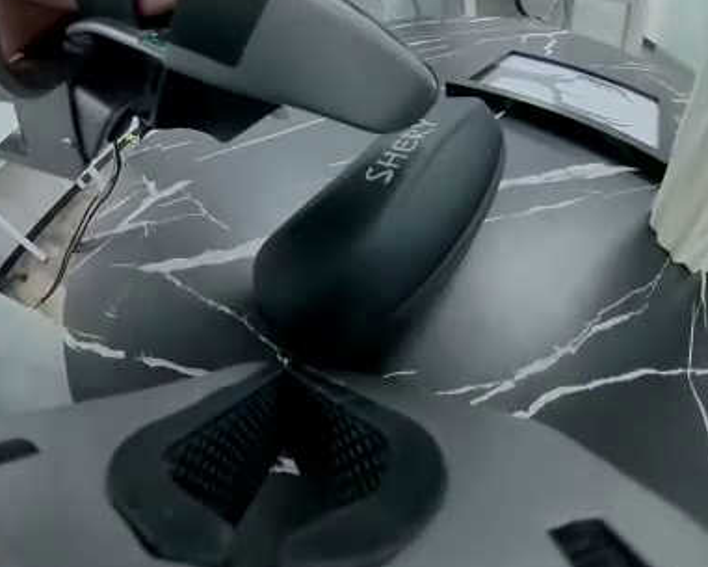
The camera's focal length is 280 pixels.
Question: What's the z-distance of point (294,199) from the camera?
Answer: 7.4 inches from the camera.

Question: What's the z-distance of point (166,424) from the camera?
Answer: 1.7 inches from the camera.

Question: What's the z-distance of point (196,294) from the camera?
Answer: 6.1 inches from the camera.

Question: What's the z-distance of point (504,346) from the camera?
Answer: 4.8 inches from the camera.

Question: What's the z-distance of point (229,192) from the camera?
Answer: 8.1 inches from the camera.

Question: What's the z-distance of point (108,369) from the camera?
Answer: 5.2 inches from the camera.

